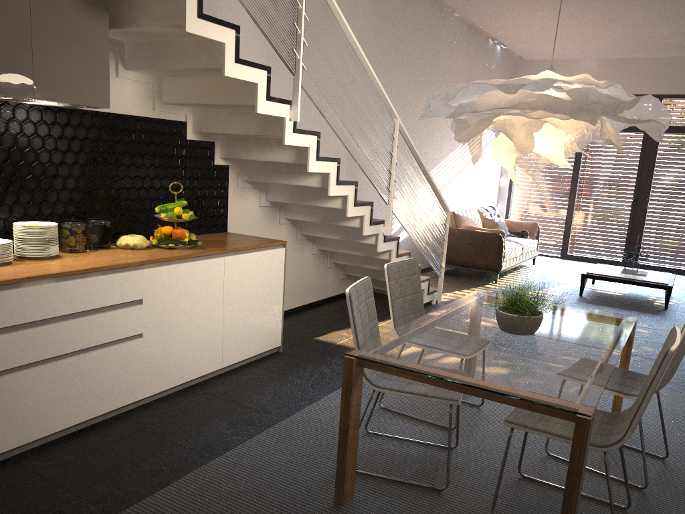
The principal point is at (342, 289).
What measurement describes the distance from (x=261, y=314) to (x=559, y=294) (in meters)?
4.73

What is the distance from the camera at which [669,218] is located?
10023 mm

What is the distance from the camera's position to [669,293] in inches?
282

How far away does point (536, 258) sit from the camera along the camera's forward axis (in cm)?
1077

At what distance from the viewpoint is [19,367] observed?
284 centimetres

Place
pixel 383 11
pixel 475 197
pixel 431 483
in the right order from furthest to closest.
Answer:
pixel 475 197
pixel 383 11
pixel 431 483

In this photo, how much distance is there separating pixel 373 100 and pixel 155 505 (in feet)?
11.0

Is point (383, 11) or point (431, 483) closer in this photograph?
point (431, 483)

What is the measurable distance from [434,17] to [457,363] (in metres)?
6.33

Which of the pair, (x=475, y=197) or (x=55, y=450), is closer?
(x=55, y=450)

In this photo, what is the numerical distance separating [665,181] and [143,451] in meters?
9.85

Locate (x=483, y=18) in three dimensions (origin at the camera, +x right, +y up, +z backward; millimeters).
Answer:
(1821, 3505, -7659)

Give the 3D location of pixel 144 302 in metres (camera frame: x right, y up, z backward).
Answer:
(-1.14, -0.07, -3.42)

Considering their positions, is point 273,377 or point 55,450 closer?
point 55,450

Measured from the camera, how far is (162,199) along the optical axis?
4.17 metres

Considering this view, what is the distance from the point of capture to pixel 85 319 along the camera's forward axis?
122 inches

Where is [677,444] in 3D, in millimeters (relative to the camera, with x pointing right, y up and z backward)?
(1990, -916, -3514)

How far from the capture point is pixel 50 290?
2894 mm

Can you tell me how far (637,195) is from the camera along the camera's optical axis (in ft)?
33.3

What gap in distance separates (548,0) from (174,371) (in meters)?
5.85

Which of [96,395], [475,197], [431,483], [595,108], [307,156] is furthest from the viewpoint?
[475,197]

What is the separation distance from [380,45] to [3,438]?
17.6 ft

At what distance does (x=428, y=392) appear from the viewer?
2830 mm
